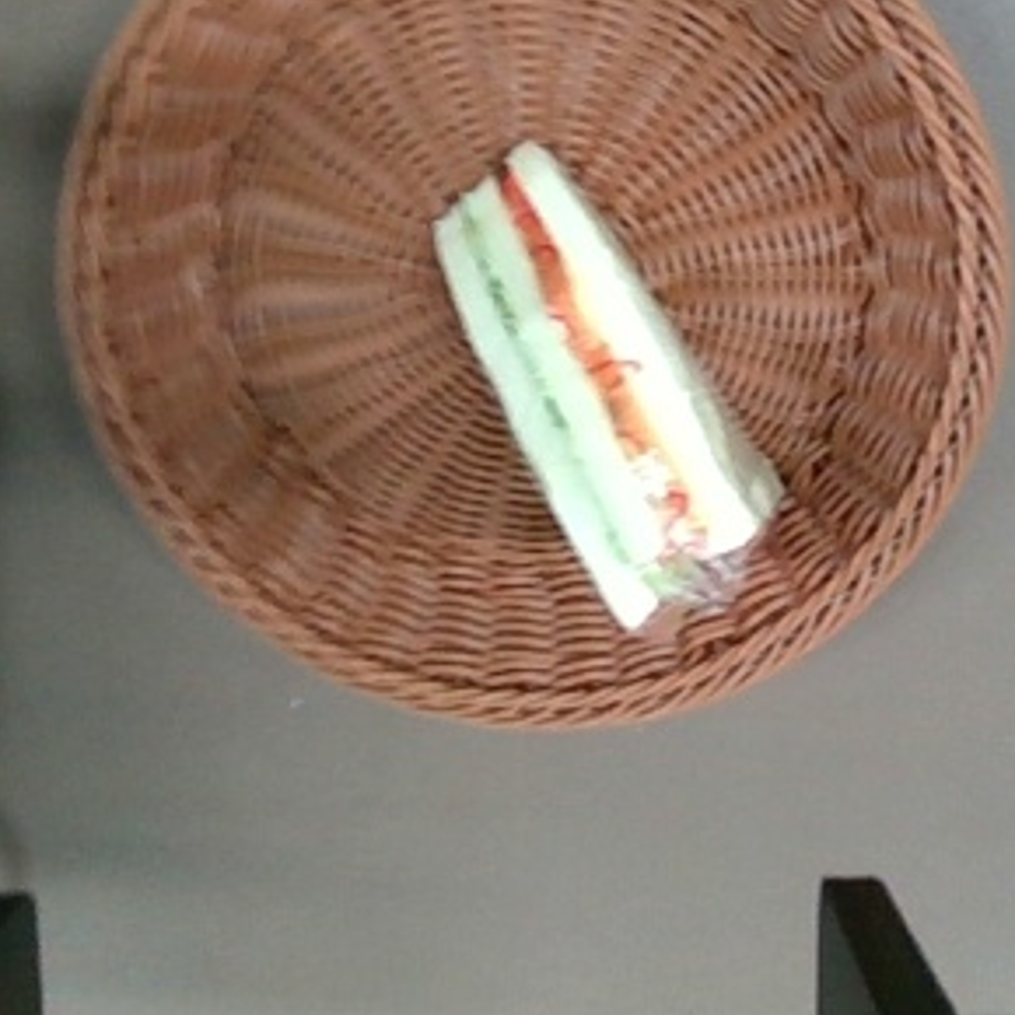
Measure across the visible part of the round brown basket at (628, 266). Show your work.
Real size ≈ 28.8 cm
Edge pixels: (61, 266), (1006, 266)
Size in the image = 1006 - 61 = 945 px
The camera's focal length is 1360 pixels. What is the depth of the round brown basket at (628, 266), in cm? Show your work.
Distance = focal length × real size / size in the image = 1360 × 28.8 / 945 = 41.4 cm
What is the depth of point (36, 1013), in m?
0.14
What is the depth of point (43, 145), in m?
0.46
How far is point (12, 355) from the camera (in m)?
0.49
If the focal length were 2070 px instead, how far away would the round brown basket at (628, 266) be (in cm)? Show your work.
Distance = focal length × real size / size in the image = 2070 × 28.8 / 945 = 63.1 cm
